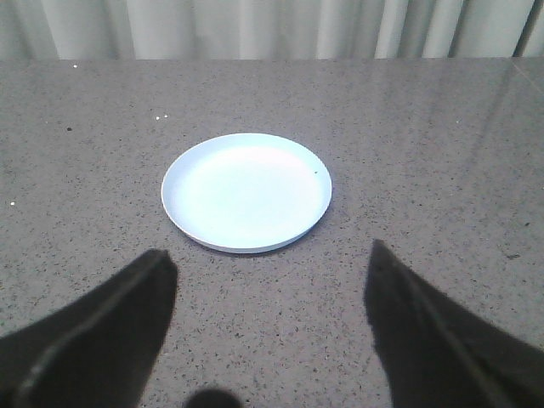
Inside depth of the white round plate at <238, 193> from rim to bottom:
2 centimetres
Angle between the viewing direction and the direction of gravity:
45 deg
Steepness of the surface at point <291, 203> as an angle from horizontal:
2 deg
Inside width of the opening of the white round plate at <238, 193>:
17 centimetres
